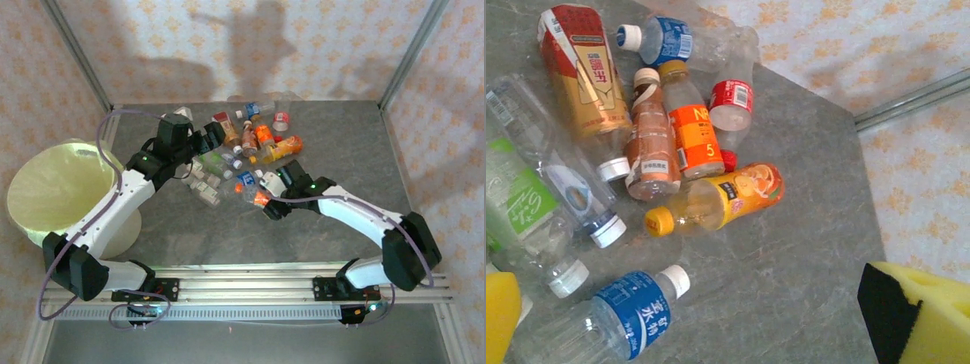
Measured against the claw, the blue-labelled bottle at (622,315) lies left.
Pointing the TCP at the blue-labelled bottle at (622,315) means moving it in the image down.
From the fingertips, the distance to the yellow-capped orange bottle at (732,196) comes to 316 millimetres.
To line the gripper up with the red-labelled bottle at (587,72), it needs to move 100 millimetres to the left.
